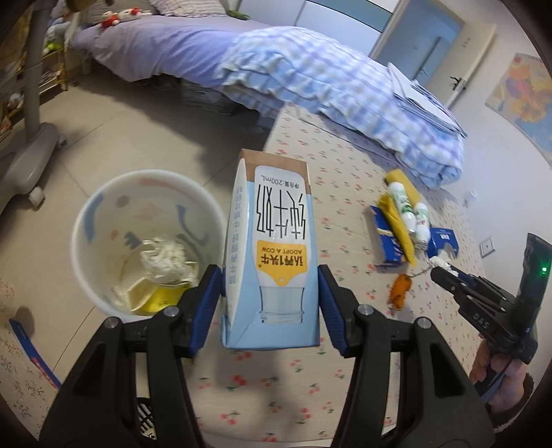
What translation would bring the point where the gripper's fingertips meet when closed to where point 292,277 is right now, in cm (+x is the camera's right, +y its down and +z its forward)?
(1.3, -0.5, -2.8)

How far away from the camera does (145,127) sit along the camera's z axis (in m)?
0.70

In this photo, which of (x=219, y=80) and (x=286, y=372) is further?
(x=219, y=80)

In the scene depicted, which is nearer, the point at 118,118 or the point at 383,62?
the point at 118,118

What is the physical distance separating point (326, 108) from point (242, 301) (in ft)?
1.50

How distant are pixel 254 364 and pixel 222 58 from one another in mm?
678

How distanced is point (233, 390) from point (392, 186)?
0.40m

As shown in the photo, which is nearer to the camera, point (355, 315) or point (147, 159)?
point (355, 315)

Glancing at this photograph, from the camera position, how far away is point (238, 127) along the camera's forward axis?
867 millimetres

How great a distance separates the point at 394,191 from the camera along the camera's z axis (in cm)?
34.7

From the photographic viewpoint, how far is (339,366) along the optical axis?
0.17m

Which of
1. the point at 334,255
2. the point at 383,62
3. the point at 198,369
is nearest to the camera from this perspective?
the point at 198,369

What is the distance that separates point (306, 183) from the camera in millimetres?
133

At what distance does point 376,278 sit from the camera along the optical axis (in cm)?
25.3

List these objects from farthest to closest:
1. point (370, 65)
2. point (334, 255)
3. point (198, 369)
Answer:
point (370, 65) > point (334, 255) > point (198, 369)

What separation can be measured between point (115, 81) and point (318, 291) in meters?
1.49

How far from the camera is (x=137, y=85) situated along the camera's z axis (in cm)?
84.1

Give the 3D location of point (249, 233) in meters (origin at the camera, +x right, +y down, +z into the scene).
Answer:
(-0.009, 0.008, 0.106)

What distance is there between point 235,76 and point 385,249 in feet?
1.64

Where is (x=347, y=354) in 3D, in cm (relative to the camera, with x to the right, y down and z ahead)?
(3.0, 5.1, 6.3)

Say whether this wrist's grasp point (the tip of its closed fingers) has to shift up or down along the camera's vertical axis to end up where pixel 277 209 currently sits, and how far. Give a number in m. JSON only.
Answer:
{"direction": "up", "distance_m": 0.039}

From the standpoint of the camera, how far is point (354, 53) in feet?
1.39

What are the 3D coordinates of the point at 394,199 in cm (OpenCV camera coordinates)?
(23.5, -3.2, 34.0)

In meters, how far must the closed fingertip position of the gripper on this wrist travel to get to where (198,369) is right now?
0.11

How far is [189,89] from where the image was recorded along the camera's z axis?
775 mm

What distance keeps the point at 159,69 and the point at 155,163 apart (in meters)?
0.40

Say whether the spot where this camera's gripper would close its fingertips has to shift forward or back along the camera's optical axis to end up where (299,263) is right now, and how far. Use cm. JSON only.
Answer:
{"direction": "back", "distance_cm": 2.4}
